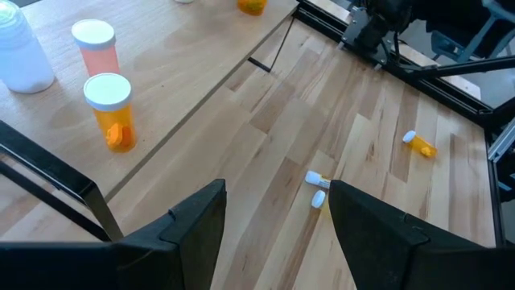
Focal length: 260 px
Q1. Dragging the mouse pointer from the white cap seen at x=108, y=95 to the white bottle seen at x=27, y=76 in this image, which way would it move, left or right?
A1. left

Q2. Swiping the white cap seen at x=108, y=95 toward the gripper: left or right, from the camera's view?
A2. right

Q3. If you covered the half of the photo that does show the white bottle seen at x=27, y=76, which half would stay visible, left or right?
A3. right

